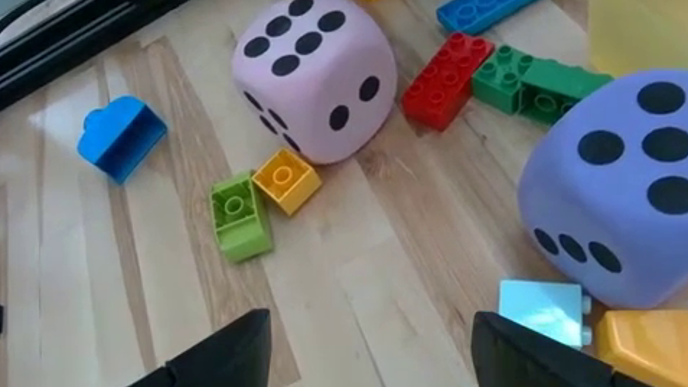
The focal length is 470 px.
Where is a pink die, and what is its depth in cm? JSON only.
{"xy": [316, 74], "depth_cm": 26.5}
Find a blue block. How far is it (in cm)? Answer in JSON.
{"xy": [121, 135], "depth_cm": 36.9}
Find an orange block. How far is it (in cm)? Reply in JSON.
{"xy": [287, 181], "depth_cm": 30.7}
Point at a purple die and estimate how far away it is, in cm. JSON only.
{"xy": [654, 182], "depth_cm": 18.0}
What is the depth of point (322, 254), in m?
0.302
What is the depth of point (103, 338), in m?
0.328
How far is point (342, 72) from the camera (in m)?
0.272
